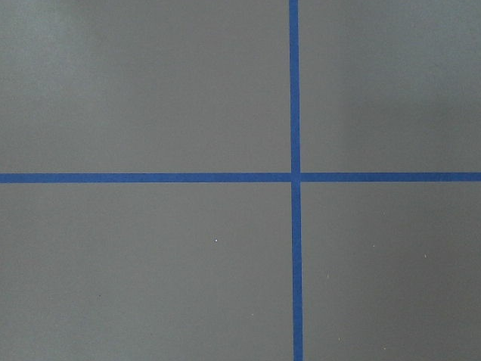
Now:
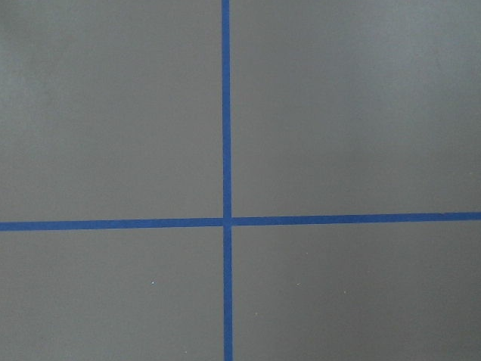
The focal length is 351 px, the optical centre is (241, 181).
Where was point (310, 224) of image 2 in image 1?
[388, 181]
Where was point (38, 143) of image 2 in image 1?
[89, 88]
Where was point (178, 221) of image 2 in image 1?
[242, 175]
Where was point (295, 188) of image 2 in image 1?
[372, 141]
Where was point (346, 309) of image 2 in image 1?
[426, 275]
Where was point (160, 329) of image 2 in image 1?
[223, 291]
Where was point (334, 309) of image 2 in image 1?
[413, 275]
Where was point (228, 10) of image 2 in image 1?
out of view
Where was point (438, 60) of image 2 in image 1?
out of view
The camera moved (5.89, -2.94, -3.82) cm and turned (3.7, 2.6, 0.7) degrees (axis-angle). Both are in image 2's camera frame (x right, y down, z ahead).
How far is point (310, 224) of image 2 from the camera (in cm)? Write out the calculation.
Same point in image 1: (388, 181)
Lens distortion: small
Without the rotation = (388, 181) rotated by (-3.7, -2.6, -0.7) degrees = (370, 202)
Shift in x = 370 - 310 = 60 px
Pixels from centre = 370 - 241 = 129 px
Depth = (focal length * move right - pixels from centre * move ahead) / shift = (351 * 5.89 - 129 * (-3.82)) / 60 = (2067.39 - (-492.78)) / 60 = 2560.17 / 60 = 42.7 cm
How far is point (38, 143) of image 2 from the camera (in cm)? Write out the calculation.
Same point in image 1: (89, 88)
Lens distortion: small
Without the rotation = (89, 88) rotated by (-3.7, -2.6, -0.7) degrees = (71, 112)
Shift in x = 71 - 38 = 33 px
Pixels from centre = 71 - 241 = -170 px
Depth = (focal length * move right - pixels from centre * move ahead) / shift = (351 * 5.89 - (-170) * (-3.82)) / 33 = (2067.39 - 649.4) / 33 = 1417.99 / 33 = 43.0 cm
